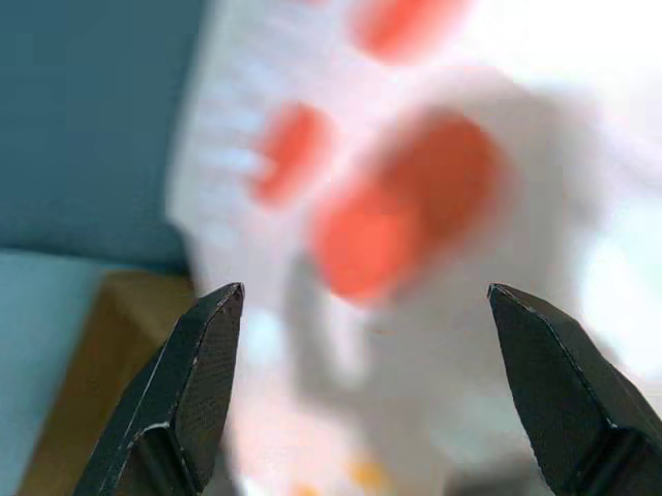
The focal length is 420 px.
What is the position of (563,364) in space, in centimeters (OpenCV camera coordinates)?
(4.4, 2.3, 7.8)

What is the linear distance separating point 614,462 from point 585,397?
0.010 m

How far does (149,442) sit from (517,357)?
7.8cm

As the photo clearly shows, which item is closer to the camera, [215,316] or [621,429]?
[621,429]

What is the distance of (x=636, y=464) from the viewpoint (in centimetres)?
6.5

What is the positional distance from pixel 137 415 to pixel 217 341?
0.024 meters

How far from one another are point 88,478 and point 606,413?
8.2 cm

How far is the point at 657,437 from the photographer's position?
6.5 cm

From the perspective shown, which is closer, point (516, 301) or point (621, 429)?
point (621, 429)

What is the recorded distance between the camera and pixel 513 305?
3.79 inches

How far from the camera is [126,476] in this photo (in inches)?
2.41

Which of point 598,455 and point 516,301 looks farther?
point 516,301

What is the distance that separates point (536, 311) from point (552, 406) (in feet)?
0.062

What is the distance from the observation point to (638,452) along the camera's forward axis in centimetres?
6.5

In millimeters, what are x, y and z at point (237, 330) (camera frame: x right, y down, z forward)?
(-24, 22, 105)

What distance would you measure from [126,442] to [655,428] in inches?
3.26

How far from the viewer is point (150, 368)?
0.245 ft

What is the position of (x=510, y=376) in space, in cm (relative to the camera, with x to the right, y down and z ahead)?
(4.3, 3.2, 9.9)

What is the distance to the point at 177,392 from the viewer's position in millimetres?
70

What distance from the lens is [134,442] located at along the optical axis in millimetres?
63

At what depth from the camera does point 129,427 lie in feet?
0.214
